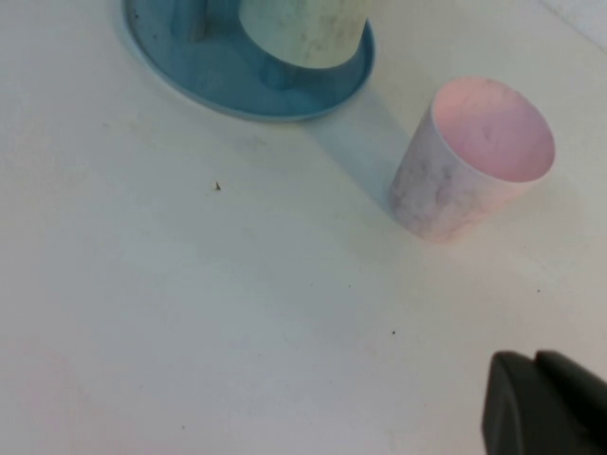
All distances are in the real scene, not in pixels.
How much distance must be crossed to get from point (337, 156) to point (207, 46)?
0.123 meters

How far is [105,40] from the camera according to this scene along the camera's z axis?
394 mm

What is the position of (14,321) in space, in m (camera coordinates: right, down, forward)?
(-0.141, 0.039, 0.286)

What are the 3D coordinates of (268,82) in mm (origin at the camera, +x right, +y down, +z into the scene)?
(-21, -114, 406)

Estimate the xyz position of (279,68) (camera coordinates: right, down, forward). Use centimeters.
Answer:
(-1.4, -12.2, 40.1)

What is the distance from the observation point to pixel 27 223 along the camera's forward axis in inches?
12.33

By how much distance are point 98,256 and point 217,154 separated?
0.339ft

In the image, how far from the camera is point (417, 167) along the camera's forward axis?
0.336 m

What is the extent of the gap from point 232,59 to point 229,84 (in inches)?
1.02

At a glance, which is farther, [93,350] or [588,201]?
[588,201]

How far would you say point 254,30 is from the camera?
0.340m

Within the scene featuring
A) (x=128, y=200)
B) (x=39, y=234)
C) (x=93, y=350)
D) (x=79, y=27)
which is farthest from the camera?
(x=79, y=27)

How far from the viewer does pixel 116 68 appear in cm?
38.4

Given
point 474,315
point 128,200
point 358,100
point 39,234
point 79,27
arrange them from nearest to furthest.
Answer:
point 39,234 < point 128,200 < point 474,315 < point 79,27 < point 358,100

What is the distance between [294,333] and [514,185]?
0.474 feet

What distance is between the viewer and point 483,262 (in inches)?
15.18

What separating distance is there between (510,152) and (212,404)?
0.774 feet

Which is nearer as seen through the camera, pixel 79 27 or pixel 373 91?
pixel 79 27

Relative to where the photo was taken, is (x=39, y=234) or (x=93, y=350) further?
(x=39, y=234)

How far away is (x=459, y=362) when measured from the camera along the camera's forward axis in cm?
34.2

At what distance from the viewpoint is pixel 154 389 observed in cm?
28.7

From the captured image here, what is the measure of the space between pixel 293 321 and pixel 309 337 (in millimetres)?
13

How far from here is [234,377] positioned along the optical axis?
0.301 meters
